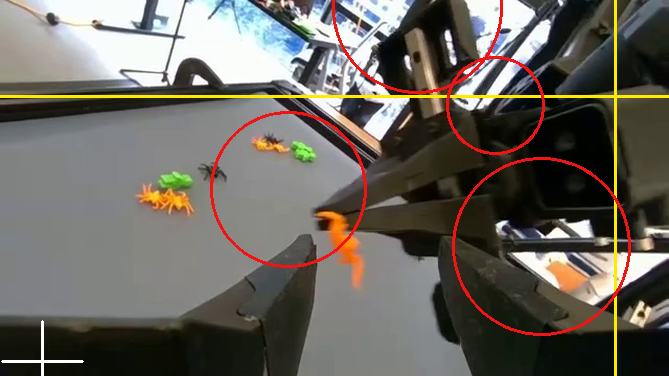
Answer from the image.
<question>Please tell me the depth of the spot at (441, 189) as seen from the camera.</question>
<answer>161 millimeters</answer>
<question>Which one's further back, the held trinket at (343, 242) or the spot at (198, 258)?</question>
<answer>the spot at (198, 258)</answer>
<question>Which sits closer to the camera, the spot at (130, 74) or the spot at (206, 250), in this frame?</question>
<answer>the spot at (206, 250)</answer>
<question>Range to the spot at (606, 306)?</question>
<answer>555 millimeters</answer>
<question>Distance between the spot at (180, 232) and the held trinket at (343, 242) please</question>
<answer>226 millimeters</answer>
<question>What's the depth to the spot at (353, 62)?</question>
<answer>2673 millimeters</answer>
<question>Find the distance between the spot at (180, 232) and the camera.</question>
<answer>312 millimeters</answer>
